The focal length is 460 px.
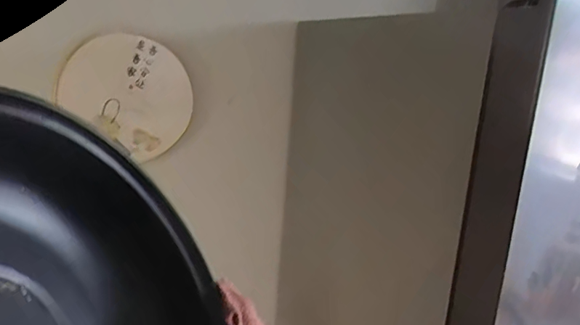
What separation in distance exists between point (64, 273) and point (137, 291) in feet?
0.183

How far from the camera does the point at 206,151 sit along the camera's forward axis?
3.906 ft

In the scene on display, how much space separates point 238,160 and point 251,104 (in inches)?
6.35

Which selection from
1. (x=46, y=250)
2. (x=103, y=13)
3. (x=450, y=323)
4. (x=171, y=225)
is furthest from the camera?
(x=103, y=13)

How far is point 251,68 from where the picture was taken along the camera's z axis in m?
1.181

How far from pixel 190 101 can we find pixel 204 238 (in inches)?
14.73

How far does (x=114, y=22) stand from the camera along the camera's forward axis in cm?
117.8

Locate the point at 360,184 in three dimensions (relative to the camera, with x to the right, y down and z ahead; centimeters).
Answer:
(17.0, 5.3, 110.1)

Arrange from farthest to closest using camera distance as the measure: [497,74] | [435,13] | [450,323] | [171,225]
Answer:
[450,323], [435,13], [497,74], [171,225]

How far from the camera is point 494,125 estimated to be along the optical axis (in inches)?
28.00

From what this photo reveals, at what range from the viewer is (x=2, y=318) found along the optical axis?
0.291m

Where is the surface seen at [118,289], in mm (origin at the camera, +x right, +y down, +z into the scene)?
(-134, 100, 360)

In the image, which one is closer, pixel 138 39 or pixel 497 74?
pixel 497 74

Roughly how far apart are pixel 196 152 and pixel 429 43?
2.026 ft

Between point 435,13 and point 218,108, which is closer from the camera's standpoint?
point 435,13

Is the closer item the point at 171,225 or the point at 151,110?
the point at 171,225

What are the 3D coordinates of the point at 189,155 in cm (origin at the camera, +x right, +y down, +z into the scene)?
(-25.4, -1.7, 116.2)

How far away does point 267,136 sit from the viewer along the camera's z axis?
1.290 meters

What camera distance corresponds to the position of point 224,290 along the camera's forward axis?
38.7cm

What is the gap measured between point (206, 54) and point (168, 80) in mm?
144

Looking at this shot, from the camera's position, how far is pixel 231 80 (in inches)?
46.25

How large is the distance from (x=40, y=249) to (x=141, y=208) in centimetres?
7.7

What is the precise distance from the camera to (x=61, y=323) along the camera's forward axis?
0.328m
